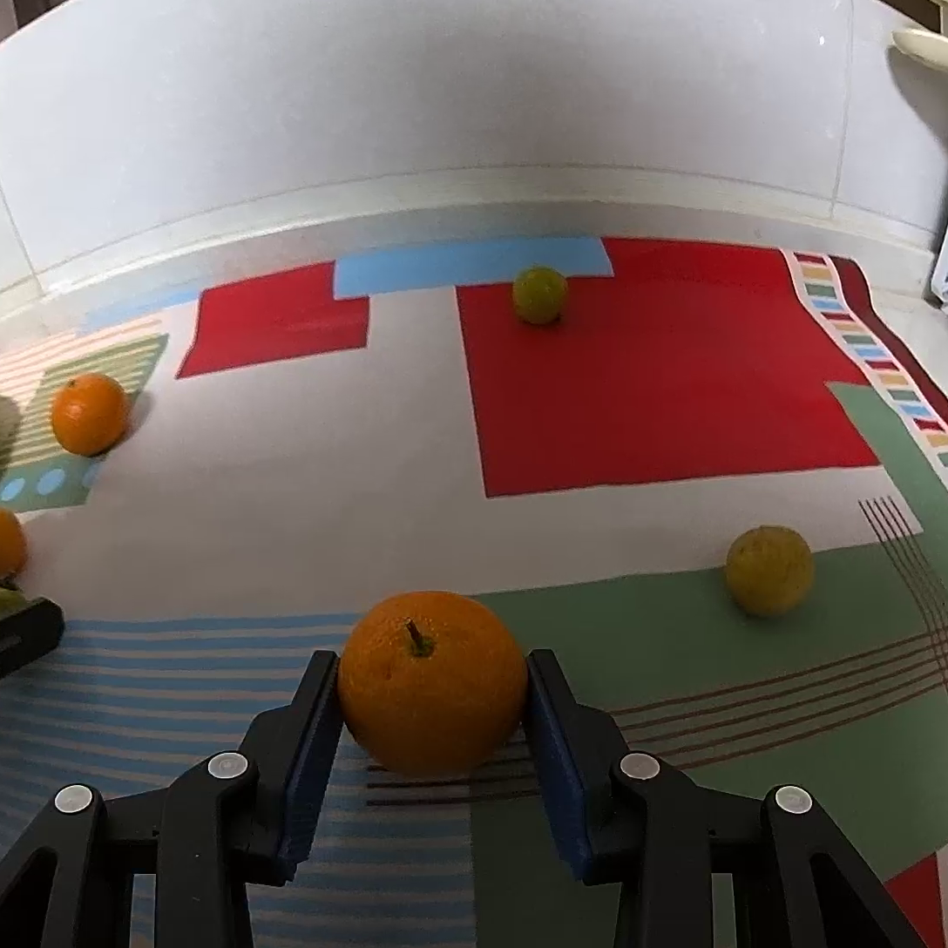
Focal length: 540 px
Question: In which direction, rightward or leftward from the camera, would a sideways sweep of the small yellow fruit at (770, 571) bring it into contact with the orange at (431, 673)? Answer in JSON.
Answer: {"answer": "leftward"}

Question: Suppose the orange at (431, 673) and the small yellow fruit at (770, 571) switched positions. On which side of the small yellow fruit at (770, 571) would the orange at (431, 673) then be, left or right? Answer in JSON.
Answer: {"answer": "right"}

